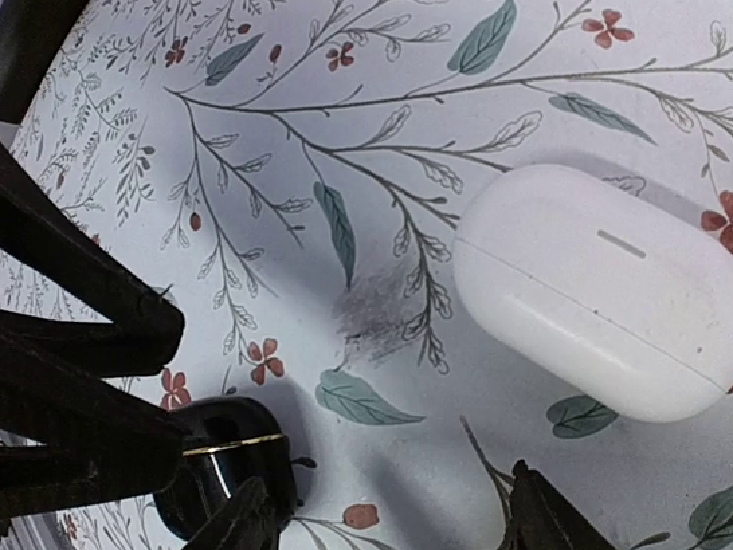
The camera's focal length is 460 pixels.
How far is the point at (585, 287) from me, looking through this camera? approx. 75 millimeters
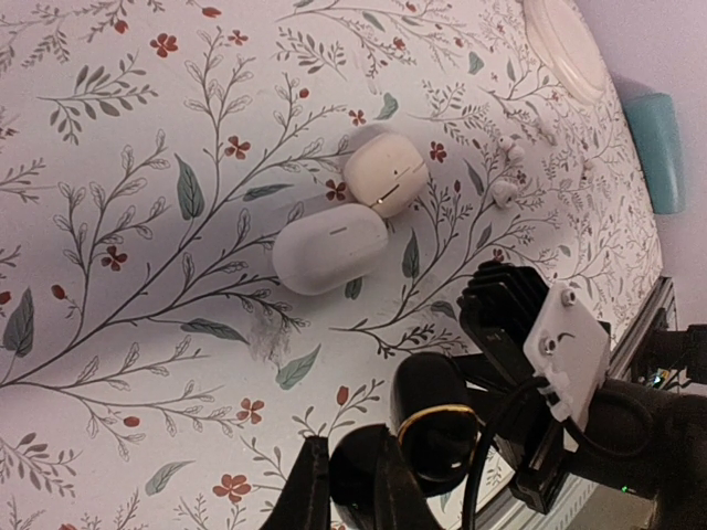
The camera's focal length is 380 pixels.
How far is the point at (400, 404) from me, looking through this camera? approx. 95 millimeters
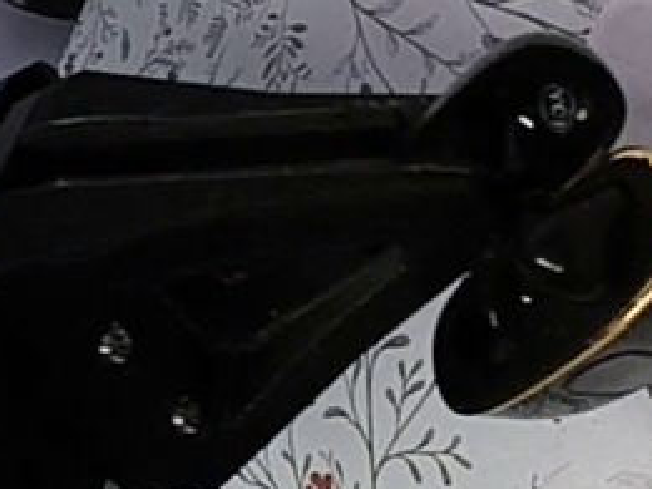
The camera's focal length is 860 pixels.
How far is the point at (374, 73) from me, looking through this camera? approx. 303 millimeters
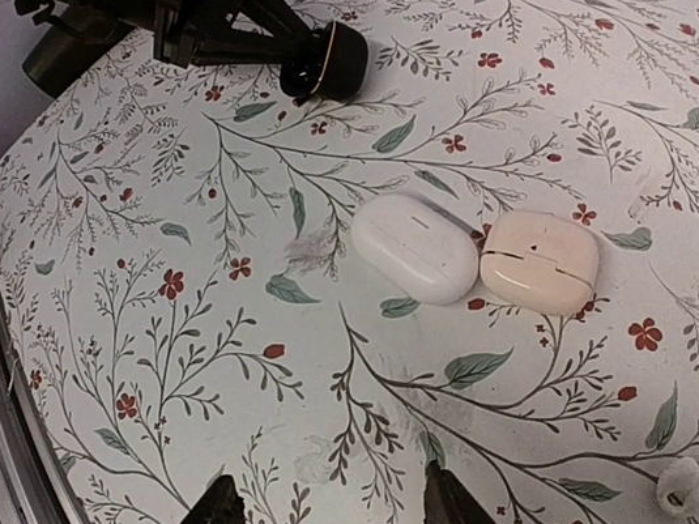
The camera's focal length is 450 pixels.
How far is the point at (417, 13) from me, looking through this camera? approx. 309 millimeters
